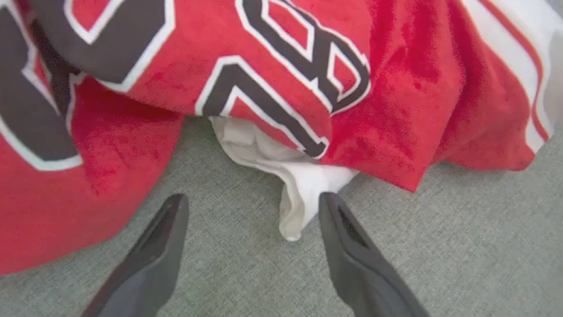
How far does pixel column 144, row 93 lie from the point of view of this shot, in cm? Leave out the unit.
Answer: 8.6
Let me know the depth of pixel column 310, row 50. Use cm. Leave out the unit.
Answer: 11.6
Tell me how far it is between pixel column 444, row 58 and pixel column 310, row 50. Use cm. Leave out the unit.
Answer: 5.7
